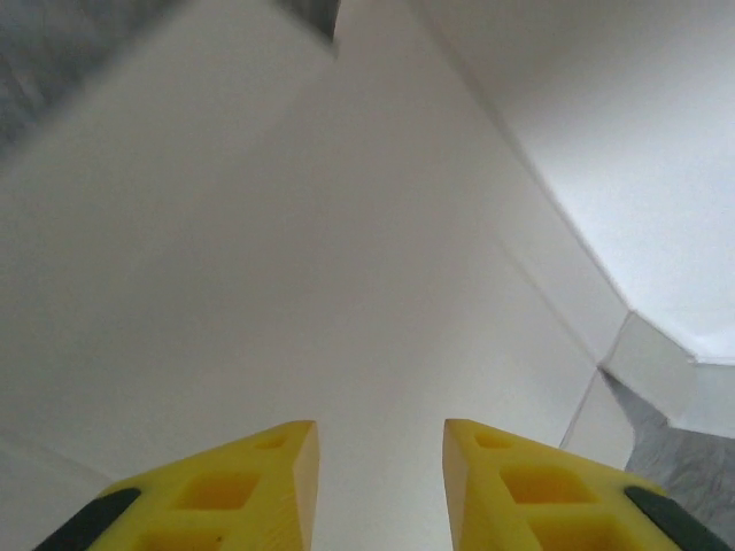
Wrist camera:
<question>Need depth of the spot at [161, 88] from the camera. (Unit: millimeters) Tell me briefly.</question>
<answer>That's 122 millimetres.</answer>
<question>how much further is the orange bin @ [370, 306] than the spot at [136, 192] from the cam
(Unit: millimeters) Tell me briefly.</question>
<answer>I can't spot any orange bin.</answer>
<question>Which is the more faraway one, the spot at [466, 88] or the spot at [233, 206]? Tell me briefly.</question>
<answer>Probably the spot at [466, 88].</answer>
<question>Point to the white cardboard.</question>
<answer>[300, 253]</answer>
